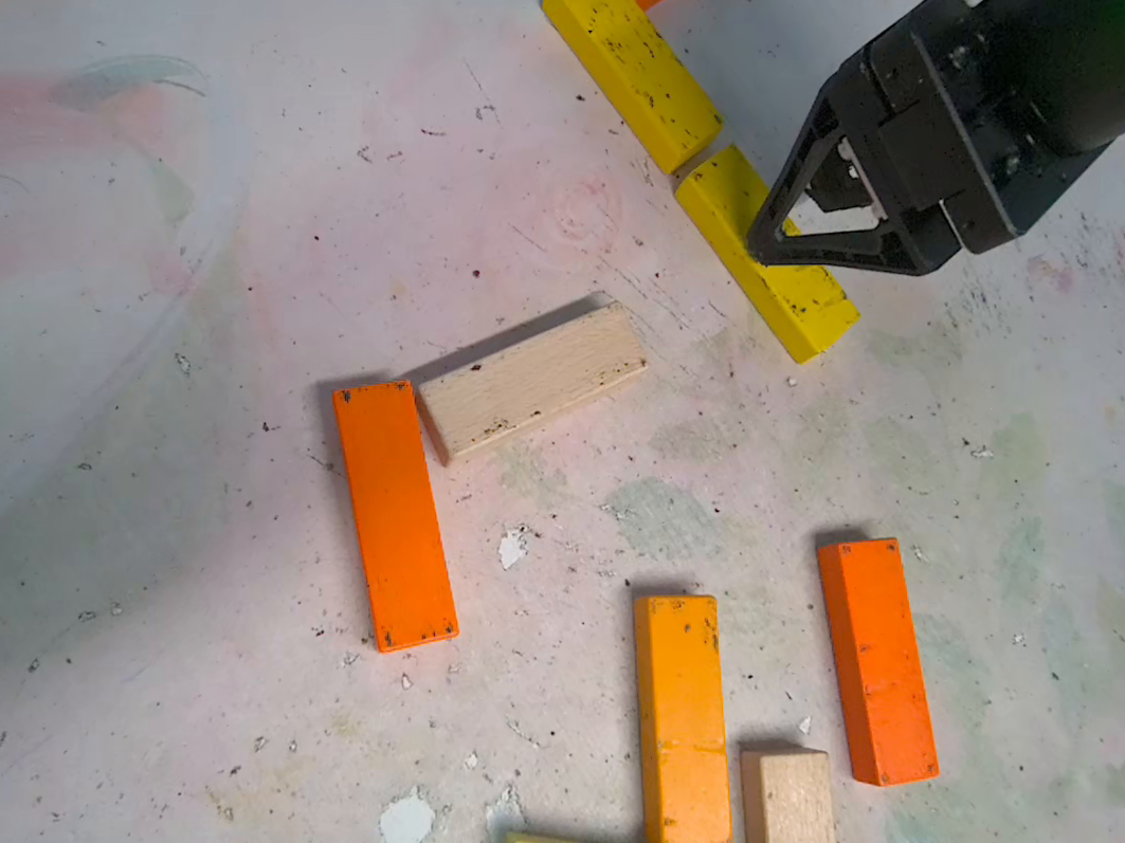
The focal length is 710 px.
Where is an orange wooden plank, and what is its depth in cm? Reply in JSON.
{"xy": [891, 739], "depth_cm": 27.6}
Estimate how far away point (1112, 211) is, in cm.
36.1
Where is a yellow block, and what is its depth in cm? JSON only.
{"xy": [595, 13], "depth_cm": 29.6}
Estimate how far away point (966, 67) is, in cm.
21.4
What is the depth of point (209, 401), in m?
0.255
